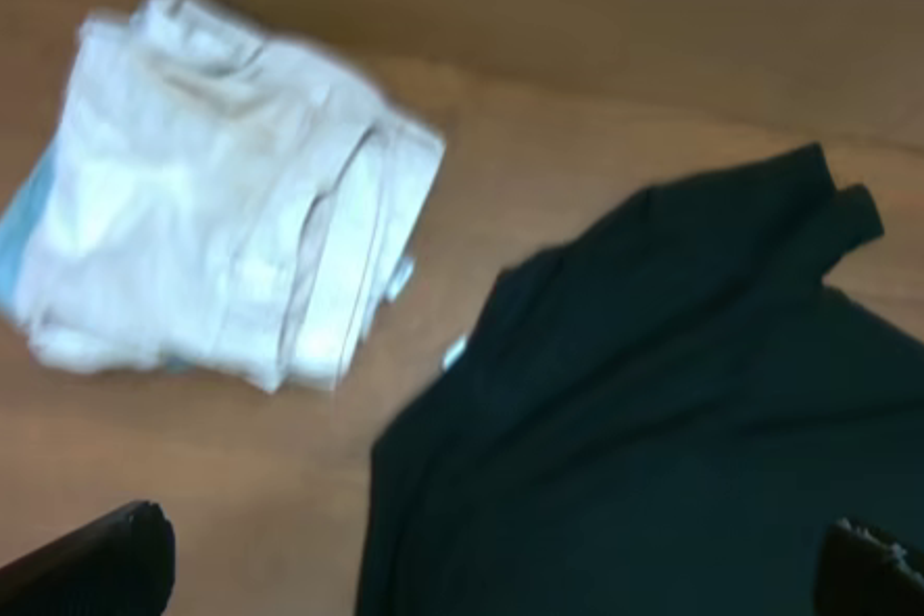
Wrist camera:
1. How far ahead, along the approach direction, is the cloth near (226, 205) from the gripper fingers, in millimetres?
396 millimetres
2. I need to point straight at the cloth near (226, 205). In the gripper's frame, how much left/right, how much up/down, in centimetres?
19.7 centimetres left, 8.0 centimetres down
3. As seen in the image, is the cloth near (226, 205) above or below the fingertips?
above
